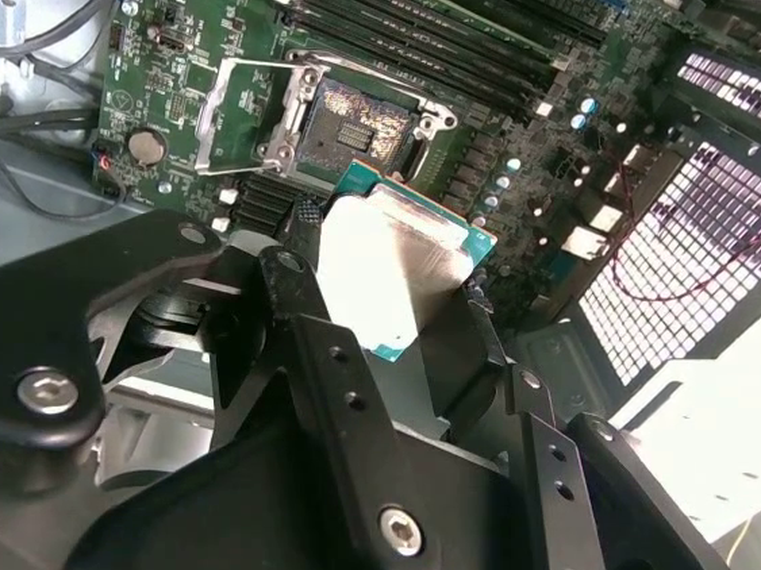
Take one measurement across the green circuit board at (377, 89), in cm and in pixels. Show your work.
Physical size ≈ 27.9 cm
Endpoints: (126, 5), (607, 166)
Size in pixels = √((607 − 126)² + (166 − 5)²) = 507 px
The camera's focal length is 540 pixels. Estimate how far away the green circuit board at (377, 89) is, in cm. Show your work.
Depth = focal length × physical size / size in pixels = 540 × 27.9 / 507 = 29.7 cm
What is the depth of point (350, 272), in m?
0.142
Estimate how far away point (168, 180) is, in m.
0.333
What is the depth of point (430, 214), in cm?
14.3
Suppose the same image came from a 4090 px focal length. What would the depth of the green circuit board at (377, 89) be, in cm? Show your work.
Depth = focal length × physical size / size in pixels = 4090 × 27.9 / 507 = 225.1 cm
